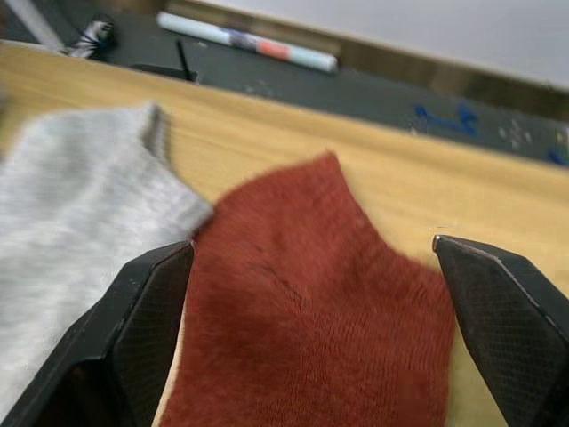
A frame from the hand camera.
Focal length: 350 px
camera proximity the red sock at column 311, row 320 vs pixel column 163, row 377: pixel column 163, row 377
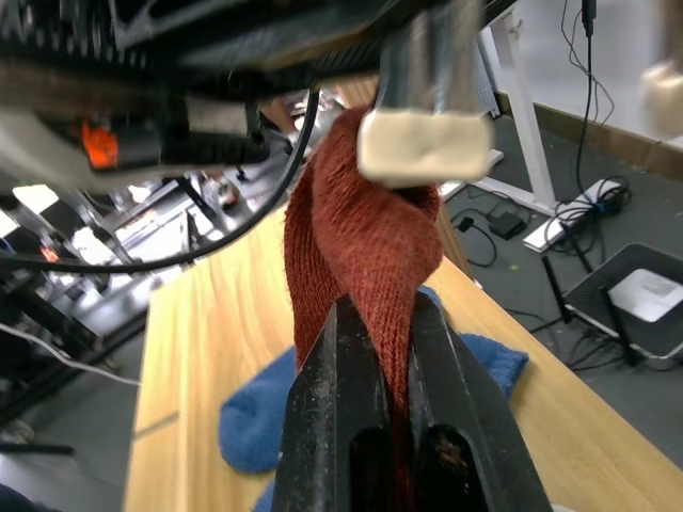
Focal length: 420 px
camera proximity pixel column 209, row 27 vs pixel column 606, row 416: pixel column 209, row 27
